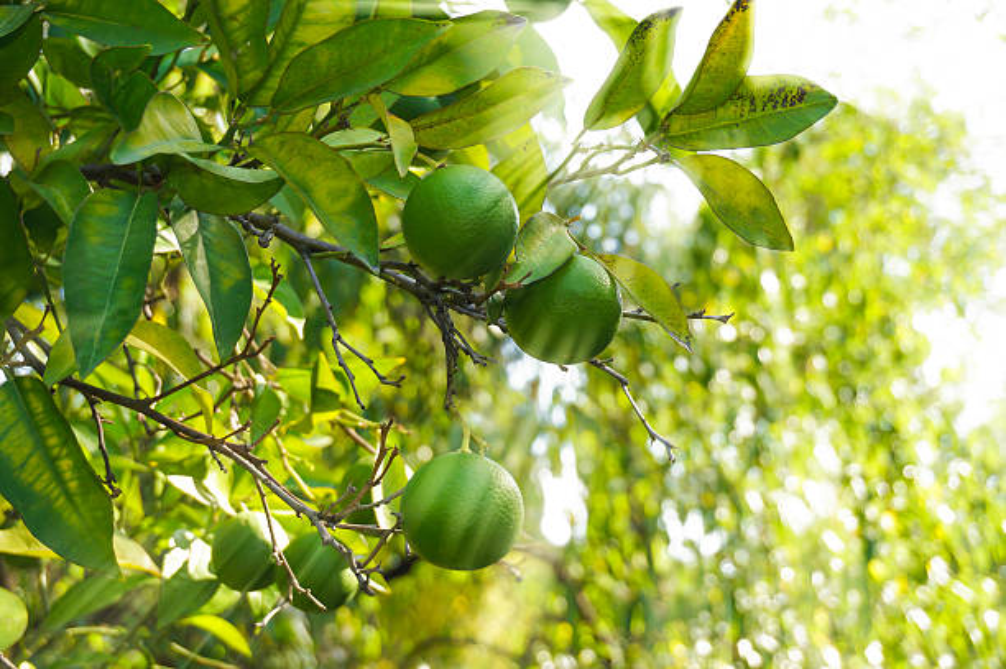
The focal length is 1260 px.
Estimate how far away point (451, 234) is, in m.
0.590
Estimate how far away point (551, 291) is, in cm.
61.3
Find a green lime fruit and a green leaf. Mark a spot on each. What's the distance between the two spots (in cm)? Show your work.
Green lime fruit: at (462, 512), depth ~ 62.8 cm
Green leaf: at (107, 270), depth ~ 55.5 cm
Offset across the image ~ 19.2 cm
Depth offset = 62.8 - 55.5 = 7.3 cm
Distance = sqrt(offset across the image**2 + depth offset**2) = sqrt(19.2**2 + 7.3**2) = 20.5 cm
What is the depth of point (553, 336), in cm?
61.5
